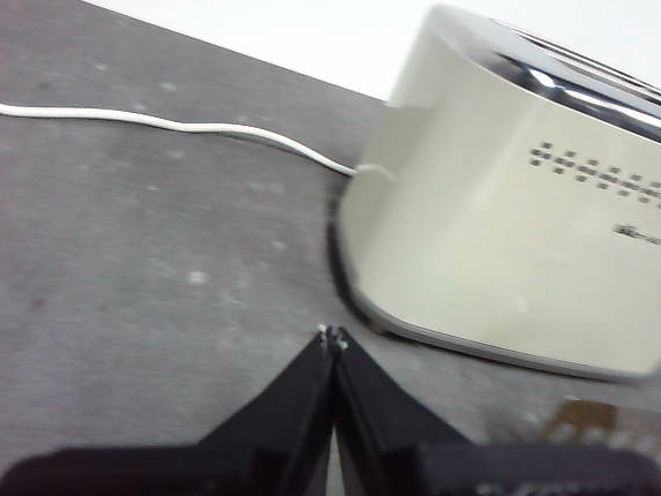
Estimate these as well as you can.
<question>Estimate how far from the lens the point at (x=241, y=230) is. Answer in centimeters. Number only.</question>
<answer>37</answer>
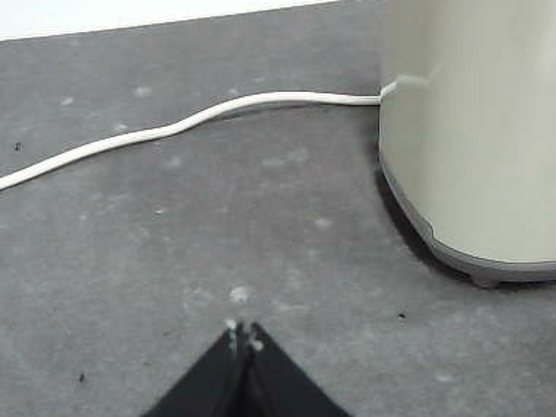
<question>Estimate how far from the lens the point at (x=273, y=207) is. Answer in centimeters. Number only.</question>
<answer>39</answer>
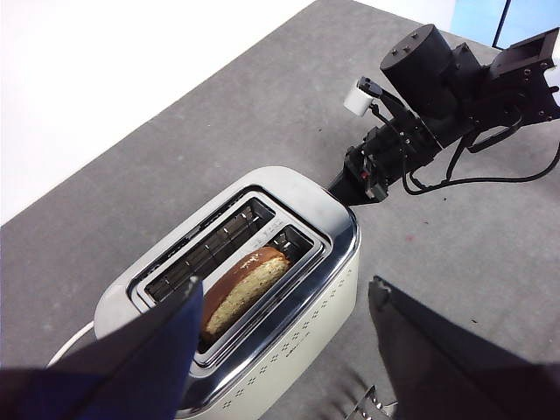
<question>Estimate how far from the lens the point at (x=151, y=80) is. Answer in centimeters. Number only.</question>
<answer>74</answer>
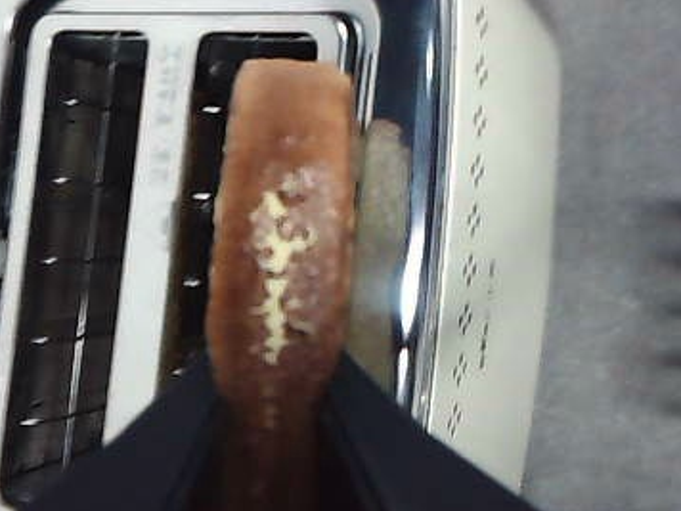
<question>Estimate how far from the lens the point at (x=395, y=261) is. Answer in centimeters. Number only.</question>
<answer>21</answer>
